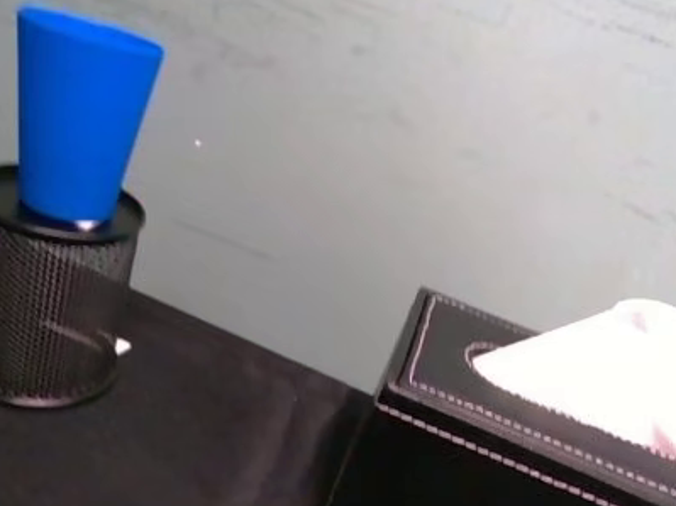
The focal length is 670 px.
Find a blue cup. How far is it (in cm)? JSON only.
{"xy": [88, 73], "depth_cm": 26.8}
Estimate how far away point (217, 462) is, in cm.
33.9
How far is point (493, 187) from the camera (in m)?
0.618
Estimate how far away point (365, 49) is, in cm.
61.3
